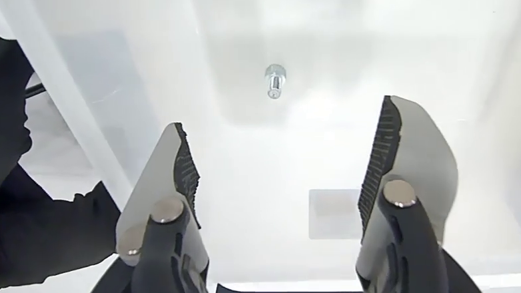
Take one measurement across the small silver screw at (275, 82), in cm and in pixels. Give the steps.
Physical span ≈ 2.0 cm
Edges: (275, 64), (275, 98)
Span in pixels = 98 - 64 = 34 px
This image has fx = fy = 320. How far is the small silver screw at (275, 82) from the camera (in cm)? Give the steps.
Distance from the camera = focal length · physical span / span in pixels = 320 · 2.0 / 34 = 18.8 cm
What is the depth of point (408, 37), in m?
0.172
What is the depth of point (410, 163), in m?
0.094
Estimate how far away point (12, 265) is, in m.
0.714
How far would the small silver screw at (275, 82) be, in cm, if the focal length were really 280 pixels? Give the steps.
Distance from the camera = focal length · physical span / span in pixels = 280 · 2.0 / 34 = 16.5 cm
